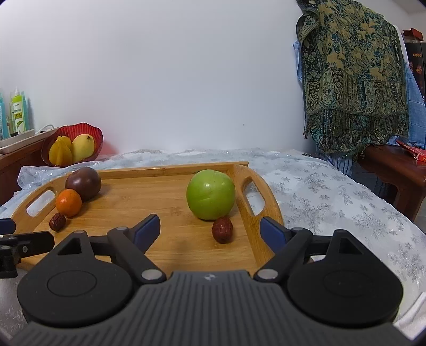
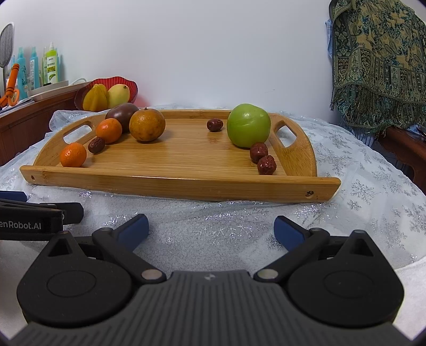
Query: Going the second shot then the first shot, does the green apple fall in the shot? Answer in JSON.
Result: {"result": "yes"}
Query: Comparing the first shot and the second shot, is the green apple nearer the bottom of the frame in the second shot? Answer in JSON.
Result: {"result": "no"}
